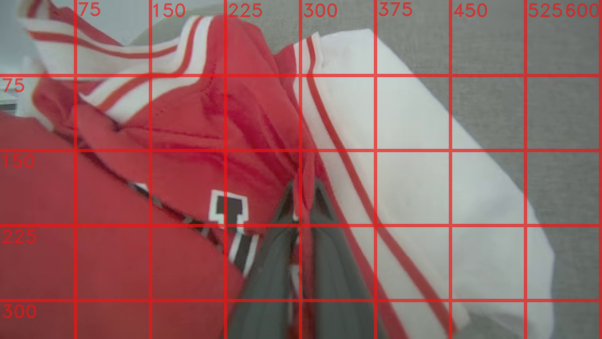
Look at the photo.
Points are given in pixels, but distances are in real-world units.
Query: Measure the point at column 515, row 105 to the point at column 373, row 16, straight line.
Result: about 3.5 in
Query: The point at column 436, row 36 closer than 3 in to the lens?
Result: nope
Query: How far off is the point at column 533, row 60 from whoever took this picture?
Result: about 4.2 in
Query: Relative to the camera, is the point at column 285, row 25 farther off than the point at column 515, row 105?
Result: yep
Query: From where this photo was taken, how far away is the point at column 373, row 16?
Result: about 5.2 in
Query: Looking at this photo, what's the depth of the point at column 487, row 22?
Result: about 4.6 in
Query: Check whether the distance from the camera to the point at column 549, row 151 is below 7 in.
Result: yep
